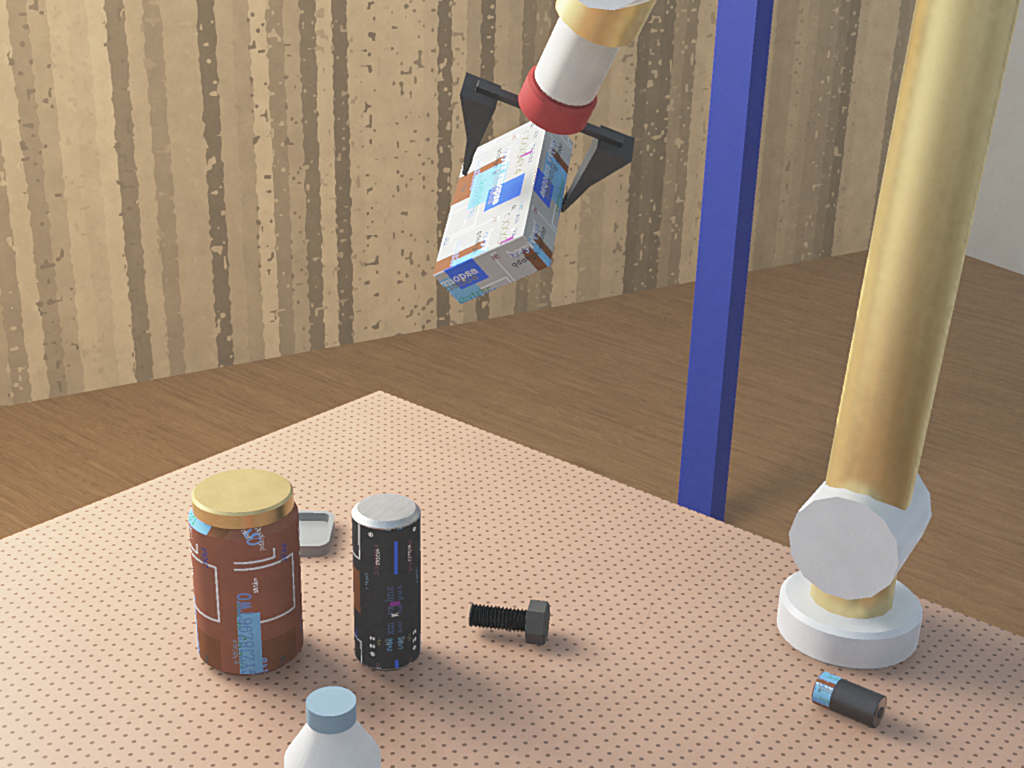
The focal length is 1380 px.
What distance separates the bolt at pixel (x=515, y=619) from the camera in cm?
~112.5cm

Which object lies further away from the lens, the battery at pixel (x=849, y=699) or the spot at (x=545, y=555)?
the spot at (x=545, y=555)

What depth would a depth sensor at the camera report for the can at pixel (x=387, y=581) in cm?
~105.1cm

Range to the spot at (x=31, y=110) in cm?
~328.6cm

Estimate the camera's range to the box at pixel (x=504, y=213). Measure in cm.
~115.0cm

